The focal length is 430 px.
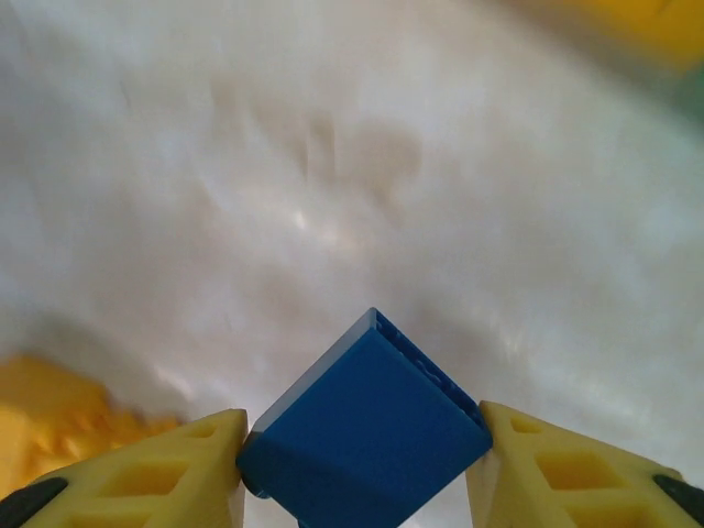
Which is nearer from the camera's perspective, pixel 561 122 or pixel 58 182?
pixel 561 122

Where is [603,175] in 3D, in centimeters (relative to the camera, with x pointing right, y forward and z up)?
(7.7, 13.2, 2.9)

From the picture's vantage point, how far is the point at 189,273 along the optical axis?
151 millimetres

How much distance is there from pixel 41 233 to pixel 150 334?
57 mm

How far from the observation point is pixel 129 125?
0.152 meters

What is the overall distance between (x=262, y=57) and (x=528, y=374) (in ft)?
0.446

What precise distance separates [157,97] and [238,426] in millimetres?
122

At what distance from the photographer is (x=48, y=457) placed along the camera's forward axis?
128 mm

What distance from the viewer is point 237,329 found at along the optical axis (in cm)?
14.9

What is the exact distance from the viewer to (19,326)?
160mm

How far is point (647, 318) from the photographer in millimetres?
131

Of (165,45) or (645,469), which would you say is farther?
(165,45)

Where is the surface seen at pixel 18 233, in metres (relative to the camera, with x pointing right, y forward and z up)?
(-0.124, 0.159, 0.013)

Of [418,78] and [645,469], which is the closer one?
[645,469]

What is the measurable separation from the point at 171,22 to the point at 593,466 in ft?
0.576

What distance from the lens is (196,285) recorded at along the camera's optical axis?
0.150 meters

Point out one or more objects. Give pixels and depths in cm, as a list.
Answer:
- blue brick [369, 413]: 7.9 cm

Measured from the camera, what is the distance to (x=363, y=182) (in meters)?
0.142
